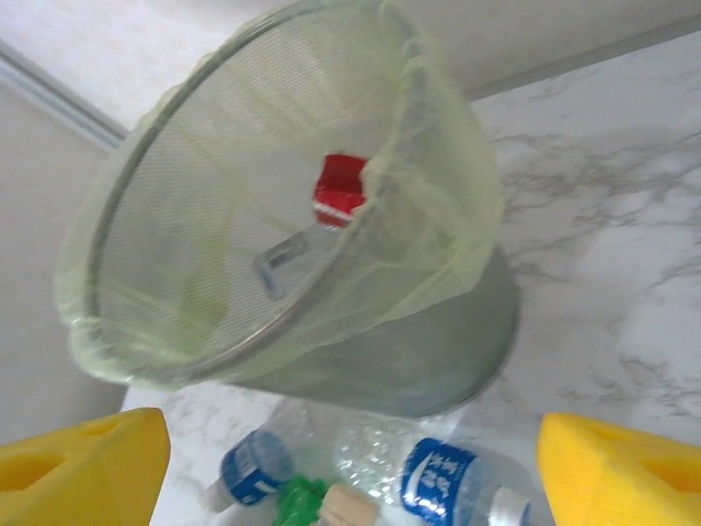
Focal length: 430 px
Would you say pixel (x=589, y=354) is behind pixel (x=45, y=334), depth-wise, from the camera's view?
no
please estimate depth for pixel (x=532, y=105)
49.9 cm
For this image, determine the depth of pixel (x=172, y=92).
34.3 cm
